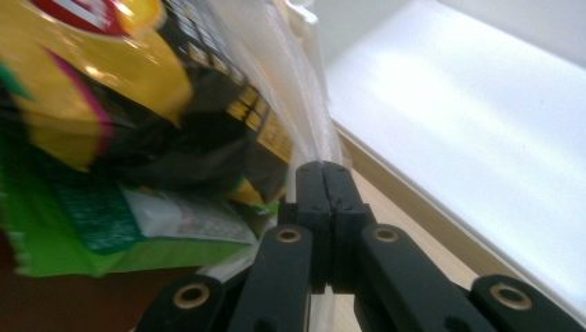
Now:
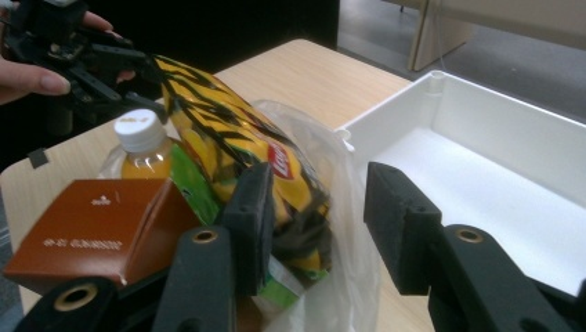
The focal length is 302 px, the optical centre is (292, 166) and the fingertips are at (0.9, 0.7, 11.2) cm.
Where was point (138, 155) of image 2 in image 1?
out of view
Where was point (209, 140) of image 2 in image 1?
out of view
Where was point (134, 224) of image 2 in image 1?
out of view
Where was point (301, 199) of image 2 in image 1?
[163, 88]
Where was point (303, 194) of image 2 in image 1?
[166, 76]
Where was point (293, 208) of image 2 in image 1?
[135, 104]
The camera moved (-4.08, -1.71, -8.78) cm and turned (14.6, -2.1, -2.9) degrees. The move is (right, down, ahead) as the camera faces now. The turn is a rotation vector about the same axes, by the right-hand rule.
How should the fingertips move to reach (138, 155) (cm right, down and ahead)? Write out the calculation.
Match in image 1: out of view, so can't triangulate
Depth by eye ≈ 21.5 cm
Right of the camera = (x − centre x) × depth ÷ focal length = (138 − 292) × 21.5 ÷ 302 = -11.0 cm
Down from the camera = (y − centre y) × depth ÷ focal length = (155 − 166) × 21.5 ÷ 302 = -0.8 cm
From the fingertips = (right, down, depth) − fingertips = (-11.0, -0.8, 21.5) − (0.9, 0.7, 11.2) = (-11.9, -1.5, 10.3) cm
Between the fingers? no
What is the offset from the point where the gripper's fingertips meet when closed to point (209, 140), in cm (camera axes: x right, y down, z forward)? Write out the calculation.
Match in image 1: out of view, so can't triangulate
Depth by eye ≈ 16.5 cm
Right of the camera = (x − centre x) × depth ÷ focal length = (209 − 292) × 16.5 ÷ 302 = -4.5 cm
Down from the camera = (y − centre y) × depth ÷ focal length = (140 − 166) × 16.5 ÷ 302 = -1.4 cm
From the fingertips = (right, down, depth) − fingertips = (-4.5, -1.4, 16.5) − (0.9, 0.7, 11.2) = (-5.4, -2.1, 5.3) cm
Between the fingers? no
